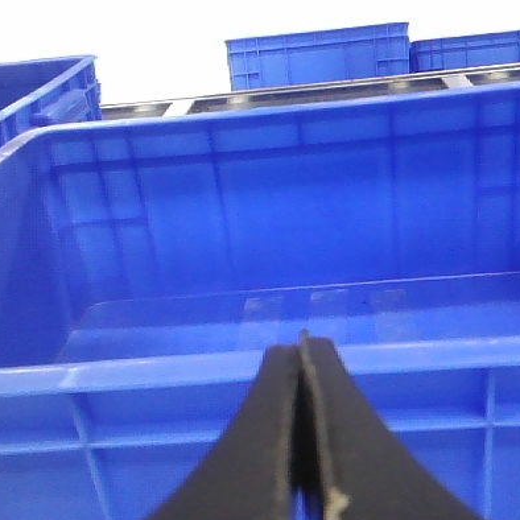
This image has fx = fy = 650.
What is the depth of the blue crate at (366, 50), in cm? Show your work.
Physical size ≈ 41.5 cm
Edge pixels: (230, 65), (408, 47)
Size in pixels = √((408 − 230)² + (65 − 47)²) = 179 px
Distance = focal length × physical size ÷ size in pixels = 650 × 41.5 ÷ 179 = 150.7 cm
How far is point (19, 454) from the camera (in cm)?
23.2
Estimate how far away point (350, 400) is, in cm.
9.1
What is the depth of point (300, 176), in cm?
51.4
